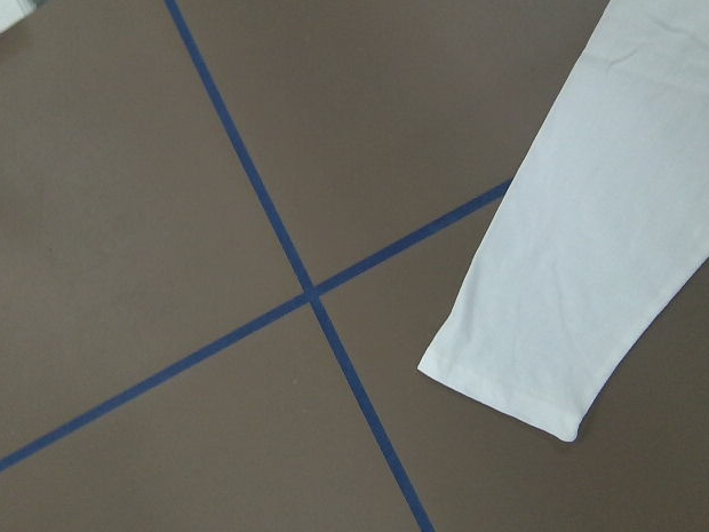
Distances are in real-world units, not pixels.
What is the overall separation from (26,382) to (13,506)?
0.372 ft

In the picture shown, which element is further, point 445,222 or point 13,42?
point 13,42

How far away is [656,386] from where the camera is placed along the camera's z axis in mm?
413

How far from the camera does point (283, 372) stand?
463 mm

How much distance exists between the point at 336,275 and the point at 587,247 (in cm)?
20.9

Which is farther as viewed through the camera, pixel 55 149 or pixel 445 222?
pixel 55 149

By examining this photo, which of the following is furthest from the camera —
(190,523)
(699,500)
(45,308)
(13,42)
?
(13,42)

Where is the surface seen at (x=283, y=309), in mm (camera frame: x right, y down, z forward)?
(-63, 38, 470)

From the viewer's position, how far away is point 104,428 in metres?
0.484

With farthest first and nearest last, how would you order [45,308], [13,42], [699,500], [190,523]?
[13,42], [45,308], [190,523], [699,500]

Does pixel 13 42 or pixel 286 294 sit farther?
pixel 13 42

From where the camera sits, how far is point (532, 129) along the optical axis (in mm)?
454

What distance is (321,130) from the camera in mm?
486

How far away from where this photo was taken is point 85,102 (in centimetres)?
53.1

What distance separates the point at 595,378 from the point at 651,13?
310mm

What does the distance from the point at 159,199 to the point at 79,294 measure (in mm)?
118

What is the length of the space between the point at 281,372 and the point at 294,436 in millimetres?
55

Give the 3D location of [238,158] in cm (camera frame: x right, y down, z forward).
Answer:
(-10.8, -10.0, 49.6)

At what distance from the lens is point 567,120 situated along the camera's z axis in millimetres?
450

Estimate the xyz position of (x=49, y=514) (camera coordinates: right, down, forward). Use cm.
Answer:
(-27.9, 22.7, 48.3)

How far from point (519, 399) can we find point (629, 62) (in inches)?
11.69

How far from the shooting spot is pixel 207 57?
51.4 cm

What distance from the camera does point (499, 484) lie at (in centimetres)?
42.3
